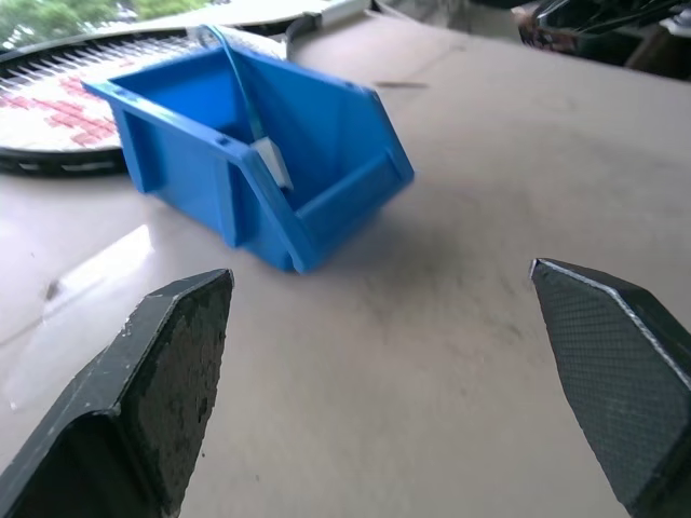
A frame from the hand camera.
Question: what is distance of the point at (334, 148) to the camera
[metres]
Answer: 0.288 m

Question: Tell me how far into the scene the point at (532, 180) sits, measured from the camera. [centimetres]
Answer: 34.9 cm

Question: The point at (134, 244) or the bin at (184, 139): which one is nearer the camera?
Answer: the bin at (184, 139)

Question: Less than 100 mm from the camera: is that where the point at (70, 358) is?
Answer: no

